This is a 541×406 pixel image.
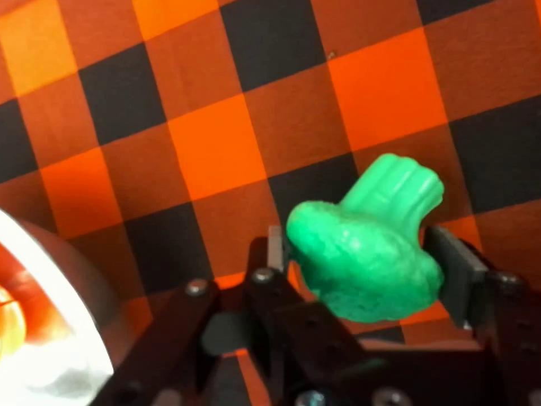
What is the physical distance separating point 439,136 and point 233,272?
11.3 centimetres

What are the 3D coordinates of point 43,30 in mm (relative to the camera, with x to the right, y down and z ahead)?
(-116, -88, 214)

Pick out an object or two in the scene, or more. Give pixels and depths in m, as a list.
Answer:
- broccoli toy [362,259]: 0.130 m

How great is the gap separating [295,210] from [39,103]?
15.7 centimetres

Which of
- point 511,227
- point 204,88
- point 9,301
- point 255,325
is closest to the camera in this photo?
point 255,325

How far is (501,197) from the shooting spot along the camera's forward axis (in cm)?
16.6

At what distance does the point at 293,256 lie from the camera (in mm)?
155

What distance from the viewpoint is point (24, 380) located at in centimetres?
23.7

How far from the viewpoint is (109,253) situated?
0.220 metres

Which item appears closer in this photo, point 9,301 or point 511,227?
point 511,227

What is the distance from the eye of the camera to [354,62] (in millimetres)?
175

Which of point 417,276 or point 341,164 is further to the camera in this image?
point 341,164

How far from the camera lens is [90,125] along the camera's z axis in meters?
0.213

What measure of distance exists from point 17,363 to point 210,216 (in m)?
0.142

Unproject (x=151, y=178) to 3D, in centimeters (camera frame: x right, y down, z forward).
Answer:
(-5.9, -1.2, 20.8)

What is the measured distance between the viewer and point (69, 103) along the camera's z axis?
21.5cm

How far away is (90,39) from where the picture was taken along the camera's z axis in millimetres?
207

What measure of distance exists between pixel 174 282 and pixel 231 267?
3.3 centimetres
